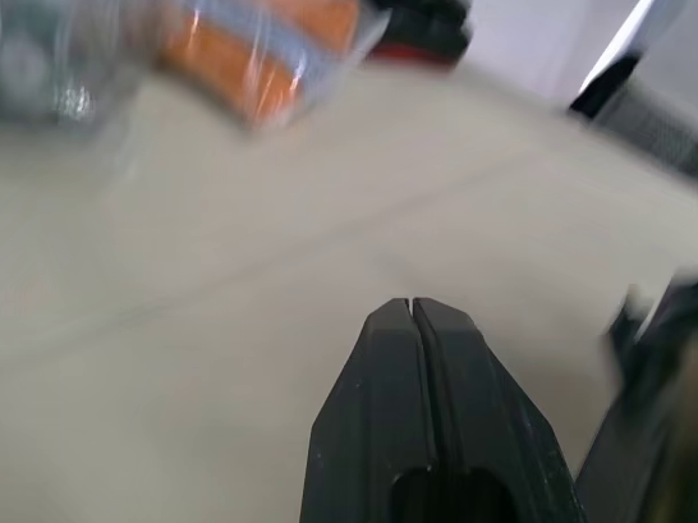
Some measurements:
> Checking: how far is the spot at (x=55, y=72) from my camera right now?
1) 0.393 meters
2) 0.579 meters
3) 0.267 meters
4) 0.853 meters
3
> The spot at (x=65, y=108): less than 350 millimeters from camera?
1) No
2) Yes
2
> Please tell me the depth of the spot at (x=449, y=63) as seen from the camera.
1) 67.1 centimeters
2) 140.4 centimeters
1
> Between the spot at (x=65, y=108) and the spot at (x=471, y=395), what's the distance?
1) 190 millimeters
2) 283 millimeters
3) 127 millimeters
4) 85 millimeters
2
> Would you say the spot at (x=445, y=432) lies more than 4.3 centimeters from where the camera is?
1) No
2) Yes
2
